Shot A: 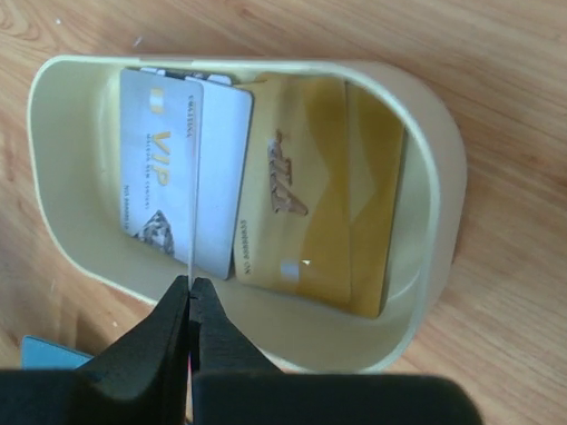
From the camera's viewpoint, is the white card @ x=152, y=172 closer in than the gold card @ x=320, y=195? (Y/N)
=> N
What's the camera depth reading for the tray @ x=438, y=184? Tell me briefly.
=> The camera is separated from the tray @ x=438, y=184 by 5.0 inches.
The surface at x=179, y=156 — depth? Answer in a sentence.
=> From the look of it, the surface at x=179, y=156 is 8.5 inches from the camera.
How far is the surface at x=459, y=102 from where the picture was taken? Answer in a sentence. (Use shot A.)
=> In camera coordinates, the surface at x=459, y=102 has a depth of 6.3 inches.
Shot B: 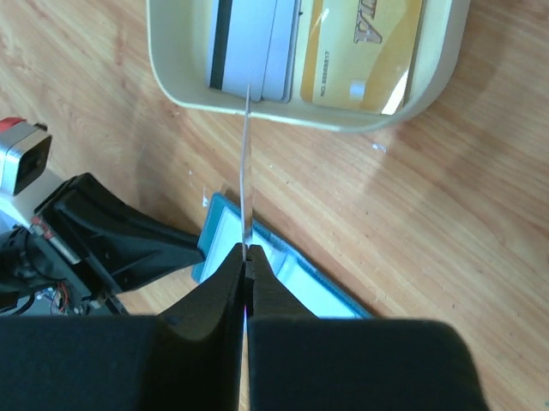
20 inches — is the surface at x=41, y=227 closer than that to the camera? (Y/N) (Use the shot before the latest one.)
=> Y
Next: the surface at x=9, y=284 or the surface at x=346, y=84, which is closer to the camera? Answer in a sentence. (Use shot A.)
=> Of the surface at x=9, y=284 and the surface at x=346, y=84, the lower depth value goes to the surface at x=346, y=84.
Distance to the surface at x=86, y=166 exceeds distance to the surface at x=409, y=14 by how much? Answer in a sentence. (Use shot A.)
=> From the viewpoint, the surface at x=86, y=166 is farther than the surface at x=409, y=14 by approximately 3.2 inches.
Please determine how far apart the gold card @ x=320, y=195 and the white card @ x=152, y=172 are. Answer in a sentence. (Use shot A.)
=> Measured point to point, the gold card @ x=320, y=195 and the white card @ x=152, y=172 are 3.5 inches apart.
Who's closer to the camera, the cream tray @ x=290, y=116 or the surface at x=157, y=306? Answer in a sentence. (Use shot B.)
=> Of the cream tray @ x=290, y=116 and the surface at x=157, y=306, the one in front from the camera's view is the cream tray @ x=290, y=116.
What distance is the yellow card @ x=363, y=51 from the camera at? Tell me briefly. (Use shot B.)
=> The depth of the yellow card @ x=363, y=51 is 7.7 inches.
